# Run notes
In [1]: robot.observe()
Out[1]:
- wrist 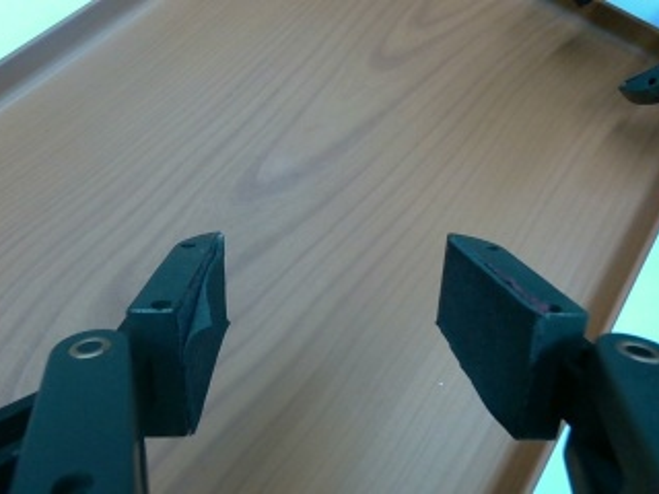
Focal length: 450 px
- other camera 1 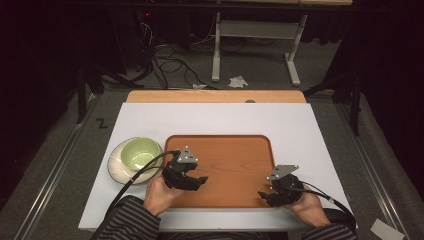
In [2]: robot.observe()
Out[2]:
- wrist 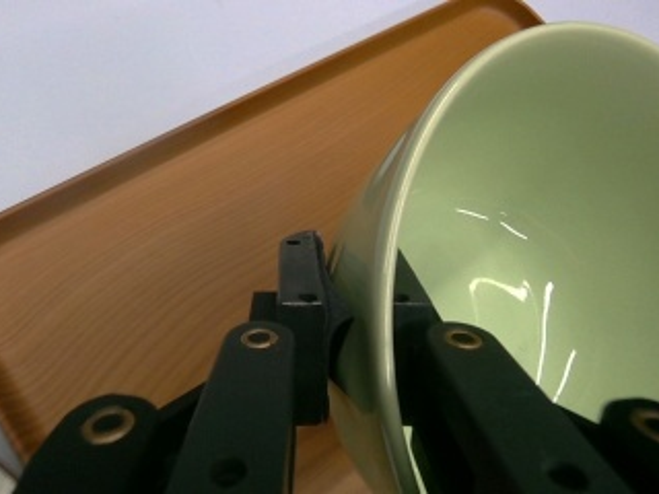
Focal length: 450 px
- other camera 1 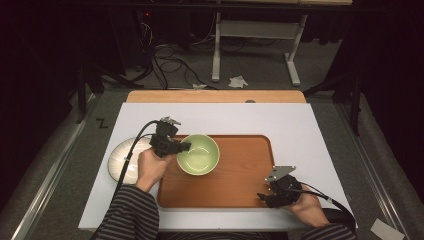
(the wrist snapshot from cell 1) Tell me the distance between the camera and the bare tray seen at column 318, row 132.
8 inches

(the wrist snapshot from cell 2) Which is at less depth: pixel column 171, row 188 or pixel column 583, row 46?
pixel column 583, row 46

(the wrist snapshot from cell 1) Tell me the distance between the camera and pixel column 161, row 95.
8 inches

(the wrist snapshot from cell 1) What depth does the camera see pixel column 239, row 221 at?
7 inches

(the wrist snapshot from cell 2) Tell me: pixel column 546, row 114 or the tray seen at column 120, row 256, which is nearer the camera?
pixel column 546, row 114

